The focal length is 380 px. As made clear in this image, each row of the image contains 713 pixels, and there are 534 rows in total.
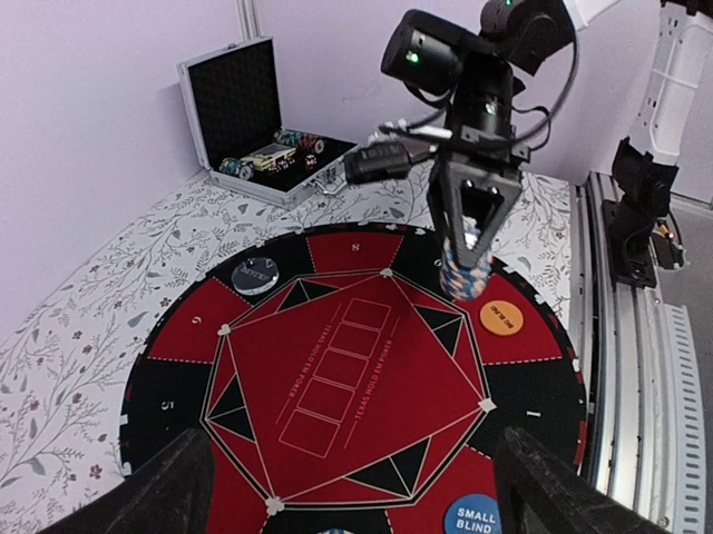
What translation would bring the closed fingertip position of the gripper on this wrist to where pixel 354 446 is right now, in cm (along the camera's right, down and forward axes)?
(0.1, 10.6, 20.5)

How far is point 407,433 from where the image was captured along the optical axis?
0.305 m

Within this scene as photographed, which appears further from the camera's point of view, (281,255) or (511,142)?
(281,255)

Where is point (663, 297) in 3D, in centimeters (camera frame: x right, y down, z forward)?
(40.2, 4.6, 37.7)

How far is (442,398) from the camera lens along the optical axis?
0.326 metres

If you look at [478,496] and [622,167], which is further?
[622,167]

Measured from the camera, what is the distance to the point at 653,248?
44.2cm

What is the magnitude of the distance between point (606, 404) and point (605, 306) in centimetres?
13.9

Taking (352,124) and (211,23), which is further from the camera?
(352,124)

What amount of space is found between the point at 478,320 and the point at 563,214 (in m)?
0.275

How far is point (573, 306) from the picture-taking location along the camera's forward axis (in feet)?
1.284

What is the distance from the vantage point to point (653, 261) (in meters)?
0.423

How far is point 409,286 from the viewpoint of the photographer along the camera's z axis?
1.437 feet

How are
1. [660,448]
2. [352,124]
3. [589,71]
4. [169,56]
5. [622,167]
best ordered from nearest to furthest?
[660,448] → [622,167] → [589,71] → [169,56] → [352,124]

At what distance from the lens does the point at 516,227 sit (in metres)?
0.509

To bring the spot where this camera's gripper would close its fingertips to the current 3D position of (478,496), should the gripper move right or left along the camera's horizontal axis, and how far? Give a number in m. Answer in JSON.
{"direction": "right", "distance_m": 0.099}

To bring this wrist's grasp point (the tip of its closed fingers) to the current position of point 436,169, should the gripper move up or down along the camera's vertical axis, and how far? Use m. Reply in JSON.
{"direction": "up", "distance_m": 0.130}

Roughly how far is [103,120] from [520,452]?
2.229ft

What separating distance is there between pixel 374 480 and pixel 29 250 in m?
0.570

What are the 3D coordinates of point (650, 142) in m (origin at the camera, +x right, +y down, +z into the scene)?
(0.354, -0.142, 0.342)

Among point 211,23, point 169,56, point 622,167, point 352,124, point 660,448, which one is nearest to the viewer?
point 660,448

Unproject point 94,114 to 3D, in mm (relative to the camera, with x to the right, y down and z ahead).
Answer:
(-416, -239, 483)

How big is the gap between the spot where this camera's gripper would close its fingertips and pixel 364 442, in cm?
23.3

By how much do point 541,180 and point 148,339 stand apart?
65.6cm

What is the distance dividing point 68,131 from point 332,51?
1.736ft

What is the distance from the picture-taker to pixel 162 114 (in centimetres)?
60.9

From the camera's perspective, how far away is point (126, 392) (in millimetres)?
349
